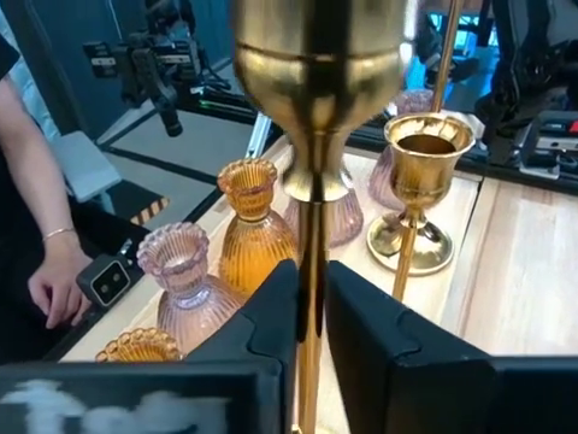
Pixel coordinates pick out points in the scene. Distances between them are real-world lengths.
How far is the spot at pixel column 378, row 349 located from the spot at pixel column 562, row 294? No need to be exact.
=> 489 millimetres
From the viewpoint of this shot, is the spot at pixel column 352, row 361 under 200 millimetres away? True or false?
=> True
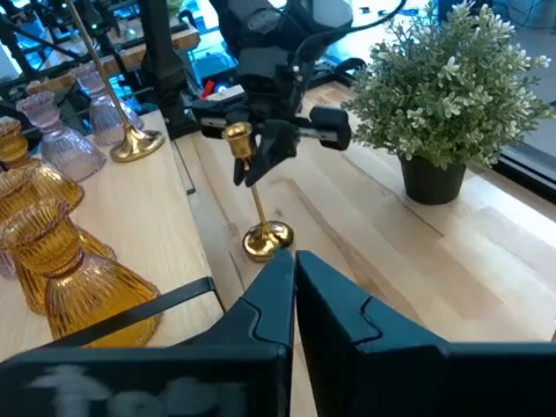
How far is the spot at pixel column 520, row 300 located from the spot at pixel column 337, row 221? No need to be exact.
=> 214 millimetres
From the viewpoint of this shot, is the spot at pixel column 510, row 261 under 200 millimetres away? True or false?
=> False
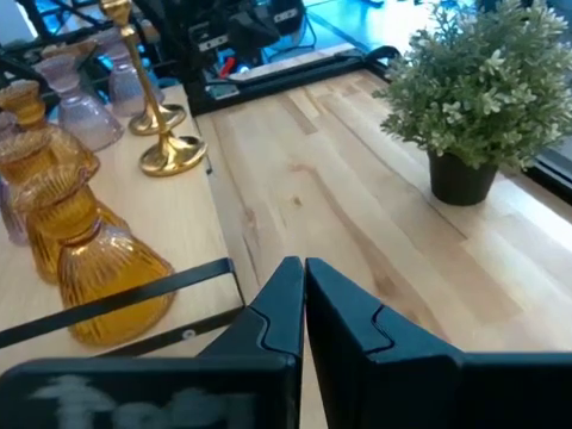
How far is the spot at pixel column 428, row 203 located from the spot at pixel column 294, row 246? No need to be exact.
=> 175 millimetres
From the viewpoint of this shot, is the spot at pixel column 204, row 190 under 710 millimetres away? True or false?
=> True
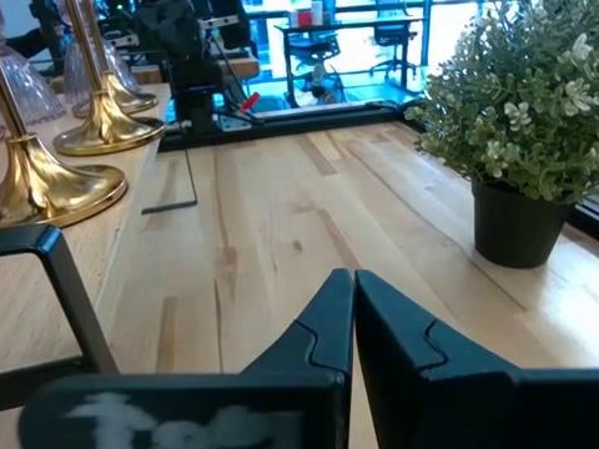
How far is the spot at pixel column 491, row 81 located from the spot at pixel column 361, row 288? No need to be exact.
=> 240 millimetres
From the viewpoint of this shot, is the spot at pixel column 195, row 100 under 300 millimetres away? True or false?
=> False
